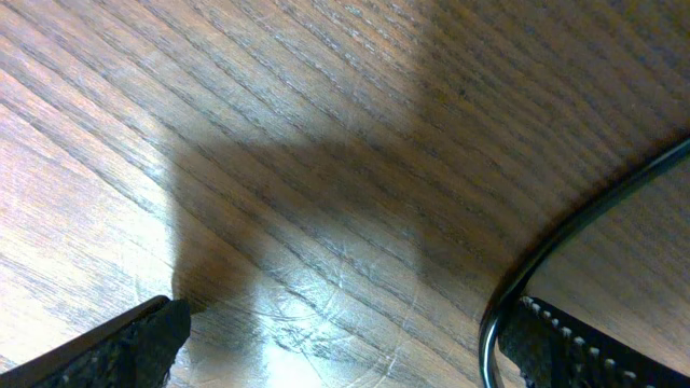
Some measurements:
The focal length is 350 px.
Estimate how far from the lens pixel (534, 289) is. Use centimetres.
9.2
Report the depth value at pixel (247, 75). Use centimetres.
8.0
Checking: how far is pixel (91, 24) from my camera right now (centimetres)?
7.8
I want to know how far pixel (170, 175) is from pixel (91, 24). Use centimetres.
3.7
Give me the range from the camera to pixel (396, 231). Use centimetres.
8.9
